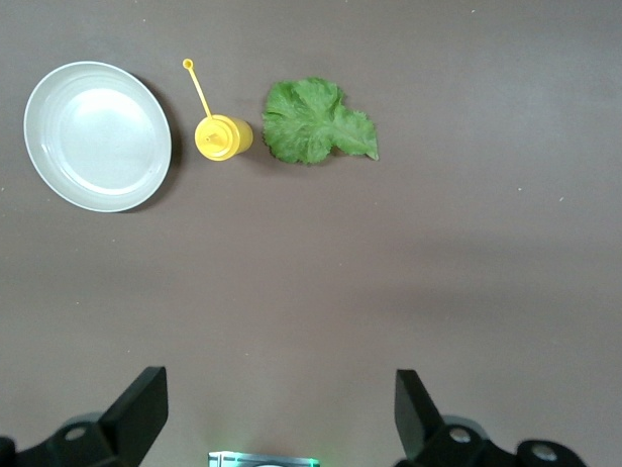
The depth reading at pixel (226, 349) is 629 mm.
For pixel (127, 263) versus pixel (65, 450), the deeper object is pixel (127, 263).
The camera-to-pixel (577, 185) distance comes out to 563 mm.
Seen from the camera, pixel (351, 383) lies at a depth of 642 mm.
